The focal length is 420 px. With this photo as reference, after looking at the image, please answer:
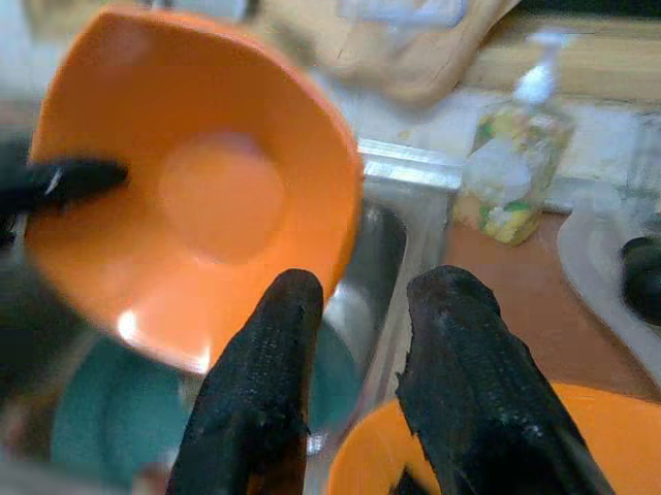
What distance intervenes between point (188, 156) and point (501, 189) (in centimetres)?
27.8

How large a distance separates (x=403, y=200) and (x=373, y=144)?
11.3 cm

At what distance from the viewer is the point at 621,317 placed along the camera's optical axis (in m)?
0.29

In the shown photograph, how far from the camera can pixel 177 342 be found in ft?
0.85

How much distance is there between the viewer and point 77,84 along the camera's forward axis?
241 millimetres

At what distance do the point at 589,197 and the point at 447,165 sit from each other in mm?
156

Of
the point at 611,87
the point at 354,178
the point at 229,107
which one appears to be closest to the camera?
the point at 354,178

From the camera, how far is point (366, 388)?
0.25m

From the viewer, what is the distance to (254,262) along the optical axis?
11.04 inches

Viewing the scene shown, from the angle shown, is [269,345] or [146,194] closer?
[269,345]

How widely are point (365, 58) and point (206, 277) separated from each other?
33.6 centimetres

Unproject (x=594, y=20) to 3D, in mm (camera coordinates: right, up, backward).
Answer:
(288, 243, -449)

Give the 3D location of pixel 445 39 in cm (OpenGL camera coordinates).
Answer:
(12.6, 22.1, -44.7)

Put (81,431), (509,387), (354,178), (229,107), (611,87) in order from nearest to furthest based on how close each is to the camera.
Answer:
(509,387) → (354,178) → (229,107) → (81,431) → (611,87)

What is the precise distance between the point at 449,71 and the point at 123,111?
35.2 centimetres

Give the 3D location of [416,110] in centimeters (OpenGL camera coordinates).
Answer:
(10.7, 16.3, -50.8)

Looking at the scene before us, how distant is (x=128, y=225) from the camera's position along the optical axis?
282mm

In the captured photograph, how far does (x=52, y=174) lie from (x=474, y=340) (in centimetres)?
25.6

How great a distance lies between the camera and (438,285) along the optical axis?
87mm

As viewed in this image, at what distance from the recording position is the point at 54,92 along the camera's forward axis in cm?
24.0

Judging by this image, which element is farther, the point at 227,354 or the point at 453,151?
the point at 453,151

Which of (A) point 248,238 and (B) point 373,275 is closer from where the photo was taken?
(A) point 248,238

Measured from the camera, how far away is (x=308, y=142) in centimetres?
23.7
